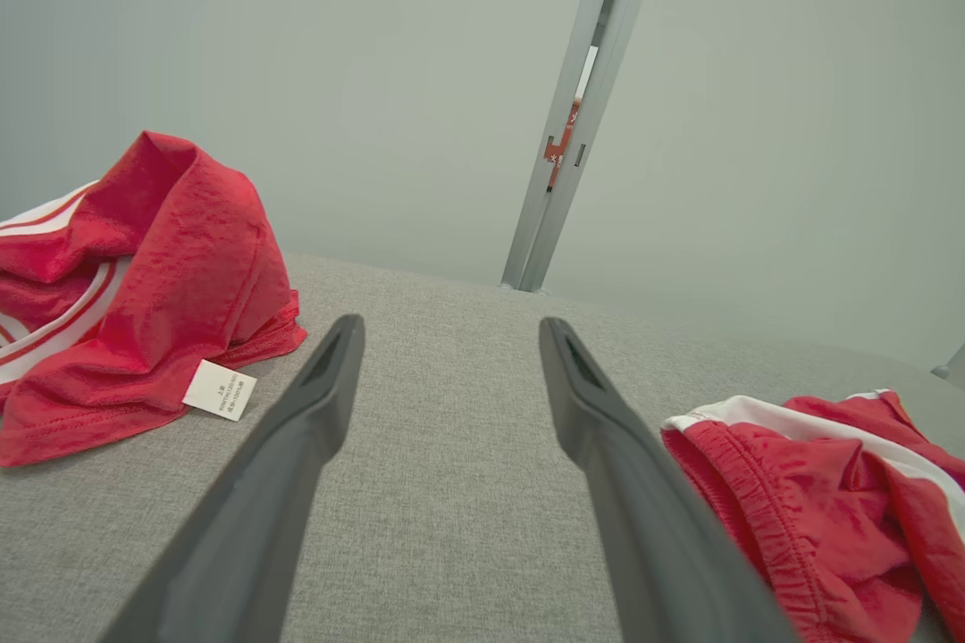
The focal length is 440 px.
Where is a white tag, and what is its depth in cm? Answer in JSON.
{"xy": [221, 391], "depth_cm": 24.2}
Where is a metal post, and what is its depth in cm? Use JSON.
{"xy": [568, 144], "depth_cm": 67.2}
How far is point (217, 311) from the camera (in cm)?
24.0
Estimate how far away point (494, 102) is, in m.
0.64
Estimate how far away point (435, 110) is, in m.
0.65
